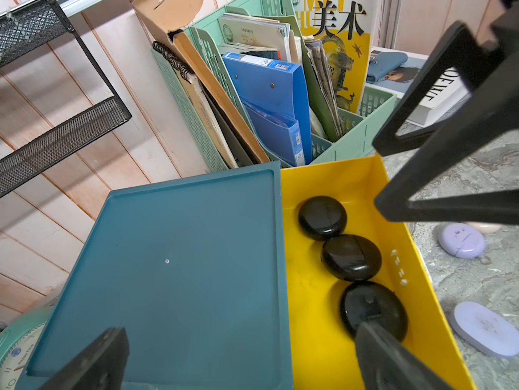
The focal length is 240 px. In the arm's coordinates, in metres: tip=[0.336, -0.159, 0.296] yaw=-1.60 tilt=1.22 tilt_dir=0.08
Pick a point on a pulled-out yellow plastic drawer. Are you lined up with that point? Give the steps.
Pulled-out yellow plastic drawer: at (328, 383)
Going straight down, the gripper lands at: (274, 365)
Error right in the picture: about 0.028 m
Error up in the picture: about -0.002 m
Picture right, in the arm's axes = (cos(yaw), sin(yaw)) = (cos(-1.60), sin(-1.60)) = (-0.029, -1.000)
Picture up, in the arm's axes = (-sin(yaw), cos(yaw)) = (1.000, -0.029)
Move = error right * picture right + error up * picture up = 0.028 * (-0.029, -1.000) + (-0.002) * (1.000, -0.029) = (-0.003, -0.028) m
Target = tip + move = (0.336, -0.159) + (-0.003, -0.028) = (0.333, -0.187) m
Distance to move = sqrt((-0.003)^2 + (-0.028)^2) = 0.028 m
Lined up (within 0.02 m)? 0.028 >= 0.02, so no
